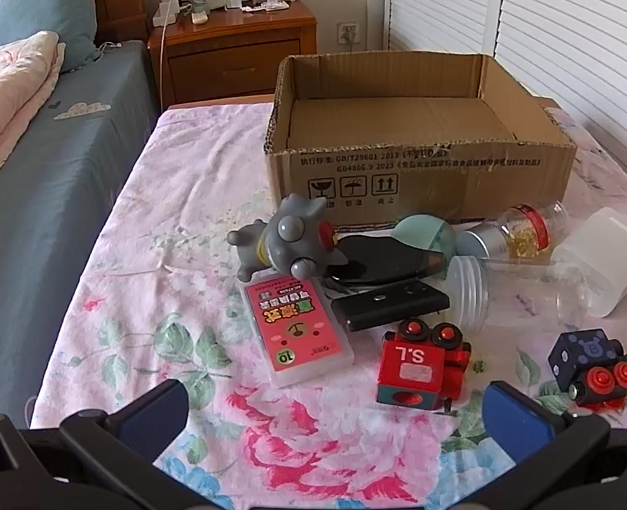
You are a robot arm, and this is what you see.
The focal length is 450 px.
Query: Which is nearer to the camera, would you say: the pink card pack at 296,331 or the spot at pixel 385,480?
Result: spot at pixel 385,480
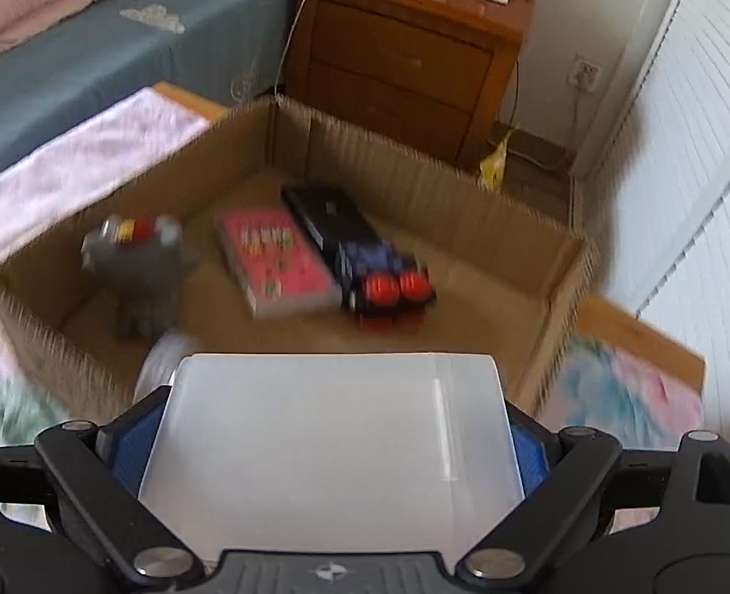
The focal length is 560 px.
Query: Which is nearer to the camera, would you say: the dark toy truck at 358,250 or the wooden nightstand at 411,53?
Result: dark toy truck
